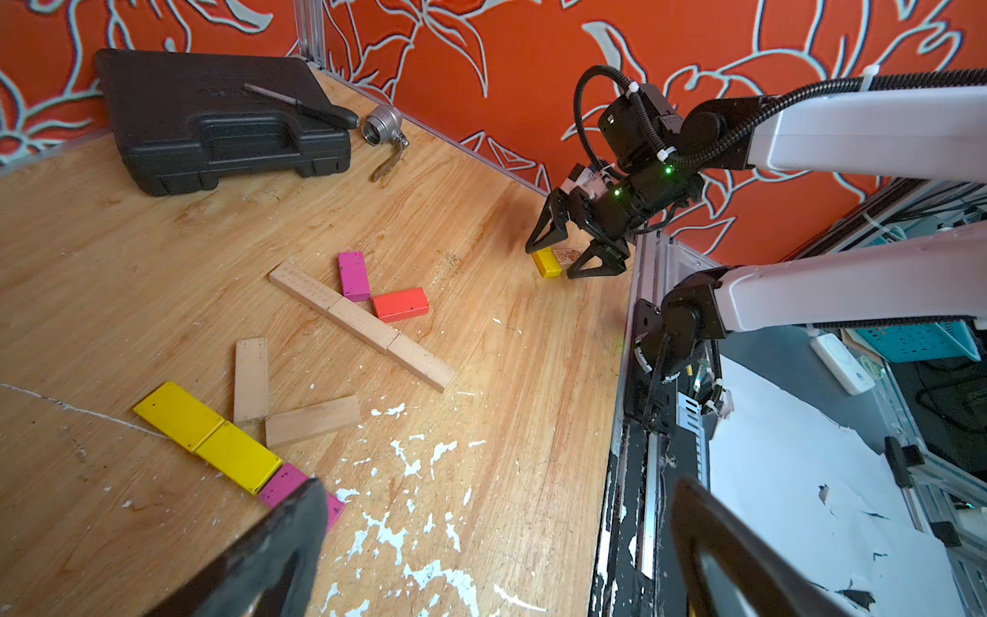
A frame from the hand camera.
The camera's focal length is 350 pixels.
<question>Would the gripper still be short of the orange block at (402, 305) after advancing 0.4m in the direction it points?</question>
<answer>No</answer>
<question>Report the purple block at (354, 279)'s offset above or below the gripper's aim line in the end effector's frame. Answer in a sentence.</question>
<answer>For the arm to point straight at the purple block at (354, 279), its up/down shift in the tool frame is 0.078m down.</answer>
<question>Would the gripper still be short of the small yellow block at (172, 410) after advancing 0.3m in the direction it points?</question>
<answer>No</answer>
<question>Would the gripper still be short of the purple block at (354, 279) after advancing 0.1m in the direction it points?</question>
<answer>Yes</answer>
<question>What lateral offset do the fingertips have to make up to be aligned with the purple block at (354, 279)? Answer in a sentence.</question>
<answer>Taken left-right from the claw, the purple block at (354, 279) is located 0.170m to the left.</answer>
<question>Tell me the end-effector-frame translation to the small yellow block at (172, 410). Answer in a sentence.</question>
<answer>In the end effector's own frame, reaching the small yellow block at (172, 410) takes a move of 0.270m to the left, 0.118m down and 0.153m forward.</answer>
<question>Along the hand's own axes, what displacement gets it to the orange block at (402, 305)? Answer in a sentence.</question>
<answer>The fingertips will meet the orange block at (402, 305) after a gripper-frame move of 0.114m to the left, 0.104m down and 0.300m forward.</answer>
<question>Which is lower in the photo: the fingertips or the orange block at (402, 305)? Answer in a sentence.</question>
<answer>In the photo, the fingertips appear lower than the orange block at (402, 305).</answer>
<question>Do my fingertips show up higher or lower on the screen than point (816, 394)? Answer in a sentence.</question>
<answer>The fingertips are lower in the picture.</answer>
